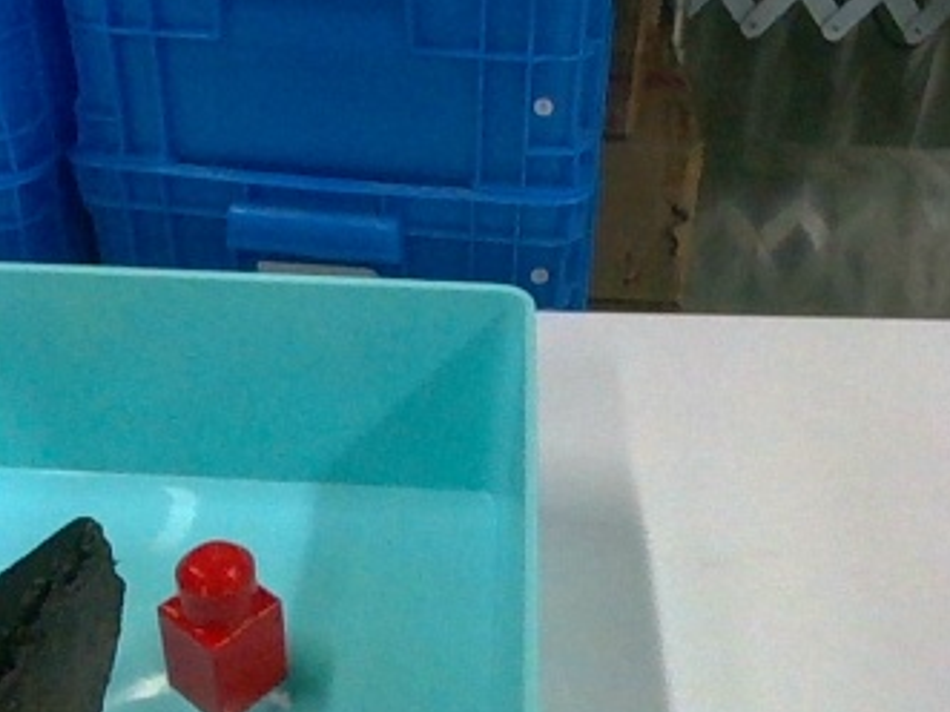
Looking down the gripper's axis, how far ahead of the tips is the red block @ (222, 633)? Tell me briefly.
197 mm along the approach axis.
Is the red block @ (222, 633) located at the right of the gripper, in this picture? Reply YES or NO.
NO
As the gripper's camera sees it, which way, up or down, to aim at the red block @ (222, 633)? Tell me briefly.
Down in the wrist-cam view.
